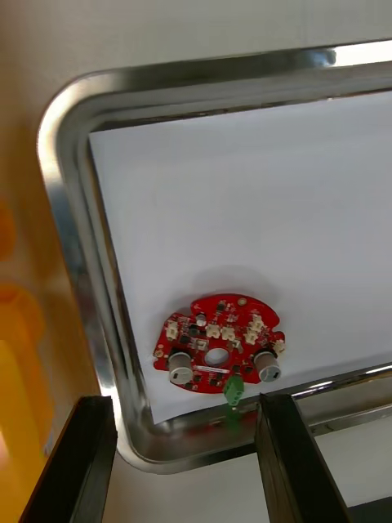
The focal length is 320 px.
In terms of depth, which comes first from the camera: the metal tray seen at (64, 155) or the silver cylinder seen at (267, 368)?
The metal tray
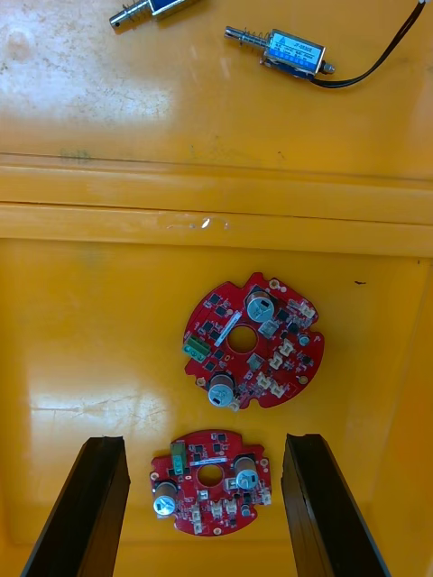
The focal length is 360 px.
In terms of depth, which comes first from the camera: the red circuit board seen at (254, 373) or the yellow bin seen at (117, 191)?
The yellow bin
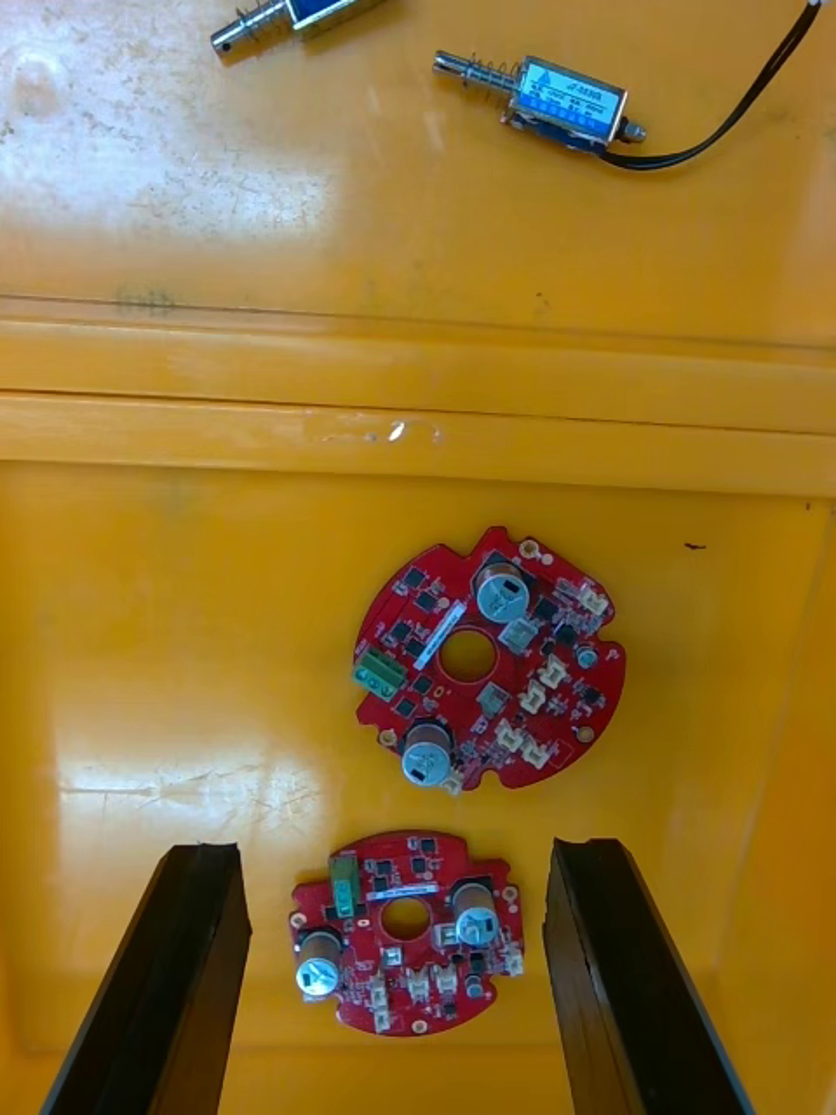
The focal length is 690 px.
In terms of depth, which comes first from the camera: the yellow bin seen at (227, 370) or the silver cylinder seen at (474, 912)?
The yellow bin
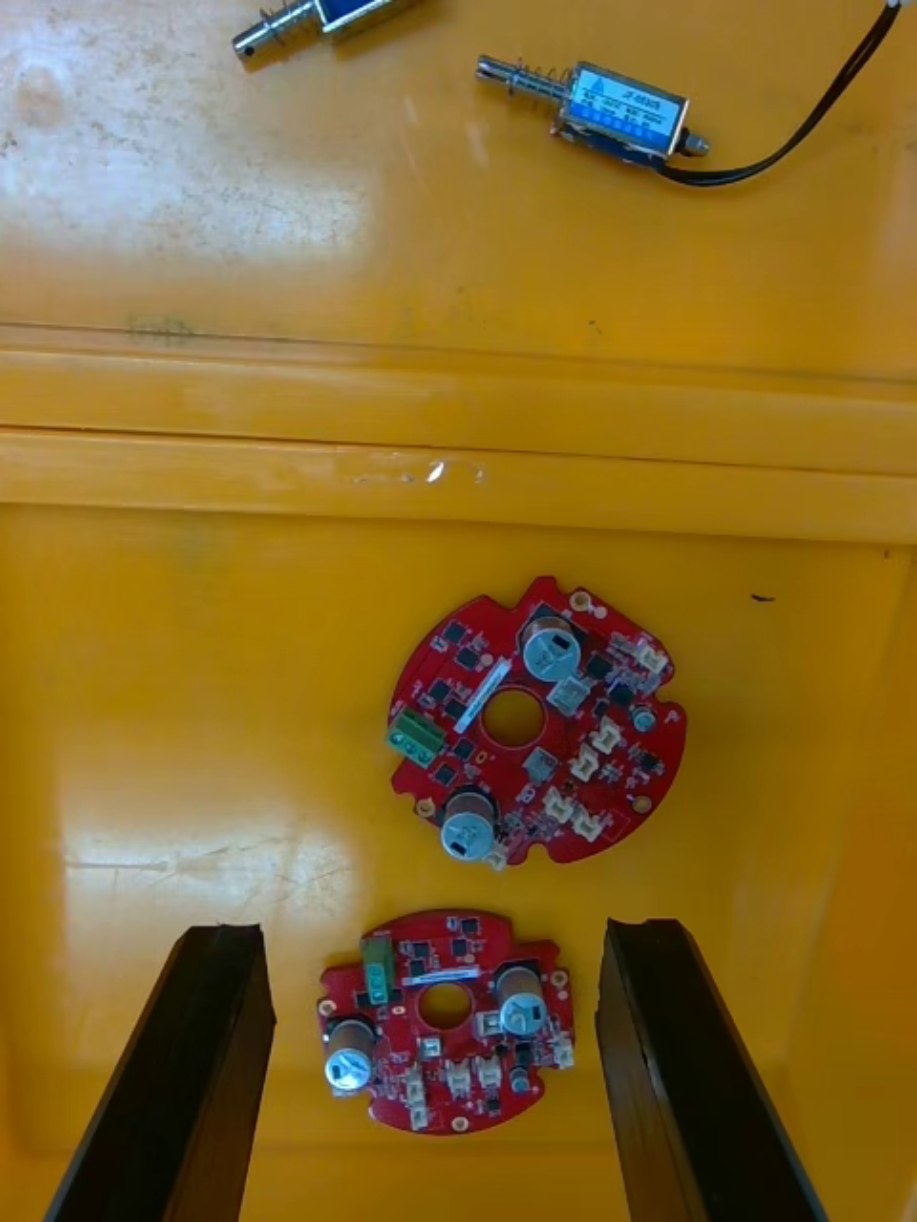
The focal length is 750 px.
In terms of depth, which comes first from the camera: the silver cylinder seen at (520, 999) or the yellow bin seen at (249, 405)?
The yellow bin
